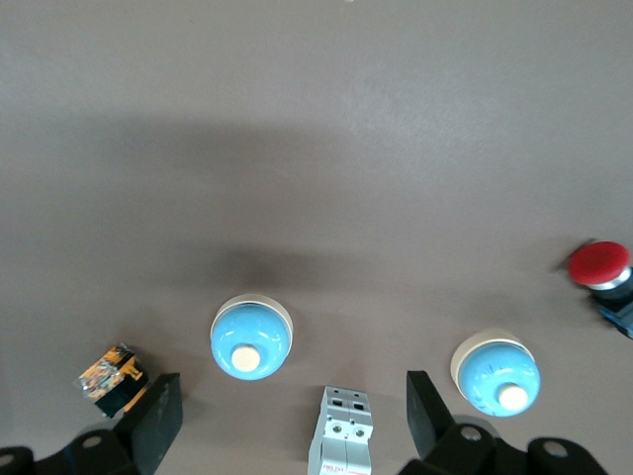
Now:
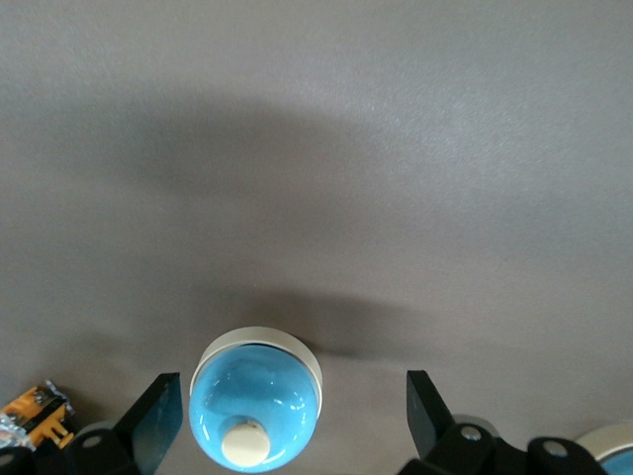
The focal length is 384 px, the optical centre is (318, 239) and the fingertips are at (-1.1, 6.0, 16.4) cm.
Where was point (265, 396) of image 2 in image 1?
[255, 332]
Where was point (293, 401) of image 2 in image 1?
[273, 336]
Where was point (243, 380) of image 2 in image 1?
[241, 324]
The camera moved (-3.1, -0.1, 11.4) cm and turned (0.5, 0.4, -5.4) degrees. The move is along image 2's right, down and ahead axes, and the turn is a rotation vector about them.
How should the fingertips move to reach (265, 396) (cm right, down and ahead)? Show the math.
Same point in image 1: (255, 332)
Lens distortion: small
Without the rotation = (255, 332) rotated by (-0.5, -0.4, 5.4) degrees = (243, 329)
Parallax in y = 329 − 396 = -67 px
Pixels from centre = 329 − 239 = 90 px
Depth = (focal length × move down − pixels from centre × move ahead) ÷ parallax = (384 × (-0.1) − 90 × 11.4) ÷ (-67) = (-38.4 − 1026) ÷ (-67) = -1064.4 ÷ (-67) = 15.9 cm
Right of the camera = (x − centre x) × depth ÷ focal length = (265 − 318) × 15.9 ÷ 384 = -2.2 cm
Down from the camera = (y − centre y) × depth ÷ focal length = (396 − 239) × 15.9 ÷ 384 = 6.5 cm
From the fingertips = (right, down, depth) − fingertips = (-2.2, 6.5, 15.9) − (-1.1, 6.0, 16.4) = (-1.1, 0.5, -0.5) cm
Is that point where the fingertips would close? yes
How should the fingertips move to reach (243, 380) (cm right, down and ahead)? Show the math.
Same point in image 1: (241, 324)
Lens distortion: small
Without the rotation = (241, 324) rotated by (-0.5, -0.4, 5.4) degrees = (230, 320)
Parallax in y = 320 − 380 = -60 px
Pixels from centre = 320 − 239 = 81 px
Depth = (focal length × move down − pixels from centre × move ahead) ÷ parallax = (384 × (-0.1) − 81 × 11.4) ÷ (-60) = (-38.4 − 923.4) ÷ (-60) = -961.8 ÷ (-60) = 16.0 cm
Right of the camera = (x − centre x) × depth ÷ focal length = (243 − 318) × 16.0 ÷ 384 = -3.1 cm
Down from the camera = (y − centre y) × depth ÷ focal length = (380 − 239) × 16.0 ÷ 384 = 5.9 cm
From the fingertips = (right, down, depth) − fingertips = (-3.1, 5.9, 16.0) − (-1.1, 6.0, 16.4) = (-2.0, -0.1, -0.4) cm
Is that point where the fingertips would close? maybe
